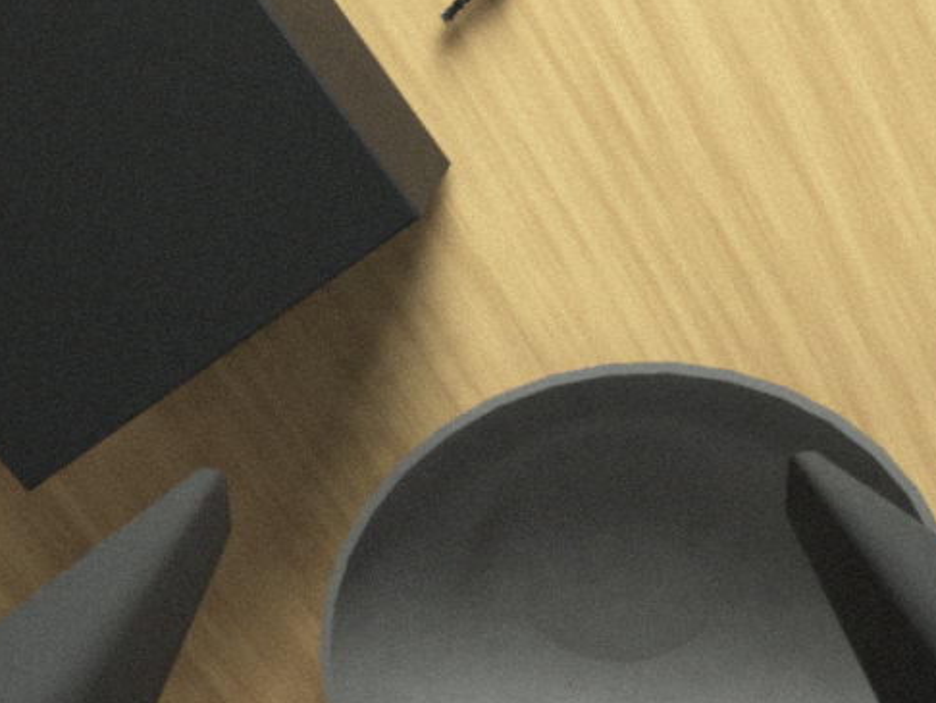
If you want to line up with the bowl near (609,624), is it a left or a right move? -> right
wrist camera vertical offset from the gripper's centerline to the box near (153,112)
Round it. Don't use digits. -> three centimetres up
Is the robot's tool lined up with the spot at (336,264), allowing 2 centimetres of error? -> no
how should the end effector move to reach the spot at (415,686), relative to itself
Round it. Don't use digits. -> three centimetres to the left, fifteen centimetres down, fifteen centimetres forward
